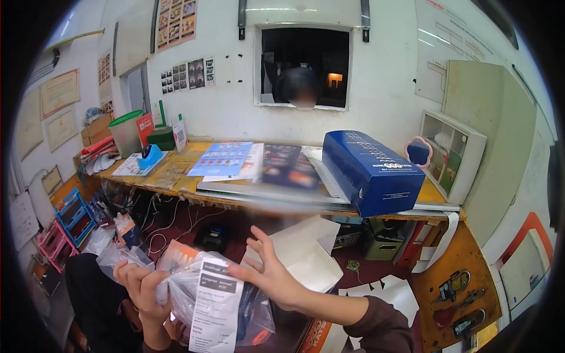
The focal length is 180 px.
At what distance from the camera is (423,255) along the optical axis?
548mm

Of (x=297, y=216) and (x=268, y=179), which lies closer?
(x=297, y=216)

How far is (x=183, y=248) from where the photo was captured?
0.25 metres

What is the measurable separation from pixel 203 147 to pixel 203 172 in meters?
0.27

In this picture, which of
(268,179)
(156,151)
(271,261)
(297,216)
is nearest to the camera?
(271,261)

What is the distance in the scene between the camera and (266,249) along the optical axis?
258mm

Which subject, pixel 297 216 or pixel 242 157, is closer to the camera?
pixel 297 216

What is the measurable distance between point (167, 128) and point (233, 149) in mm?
469

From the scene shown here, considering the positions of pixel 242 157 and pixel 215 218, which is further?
pixel 215 218

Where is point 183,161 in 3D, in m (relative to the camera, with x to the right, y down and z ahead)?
(-0.445, -0.108, 0.694)

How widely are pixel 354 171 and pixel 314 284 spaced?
0.31 m

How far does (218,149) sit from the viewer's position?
765 mm

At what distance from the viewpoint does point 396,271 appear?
69.6cm

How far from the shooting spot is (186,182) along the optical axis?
1.822ft

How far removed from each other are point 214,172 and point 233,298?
50.4cm

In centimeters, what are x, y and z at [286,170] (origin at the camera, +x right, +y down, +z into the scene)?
(0.2, -5.1, 61.1)

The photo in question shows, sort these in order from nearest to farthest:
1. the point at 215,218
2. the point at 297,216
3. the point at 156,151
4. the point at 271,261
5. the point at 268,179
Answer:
the point at 271,261 < the point at 297,216 < the point at 268,179 < the point at 156,151 < the point at 215,218

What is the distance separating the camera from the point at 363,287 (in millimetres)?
662

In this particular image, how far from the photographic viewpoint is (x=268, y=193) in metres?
0.52

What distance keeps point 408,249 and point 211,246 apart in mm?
935

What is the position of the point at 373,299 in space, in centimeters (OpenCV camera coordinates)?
(15.9, 20.8, 25.4)

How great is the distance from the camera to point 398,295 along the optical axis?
1.891 ft

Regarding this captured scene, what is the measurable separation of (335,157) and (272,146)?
0.36 metres
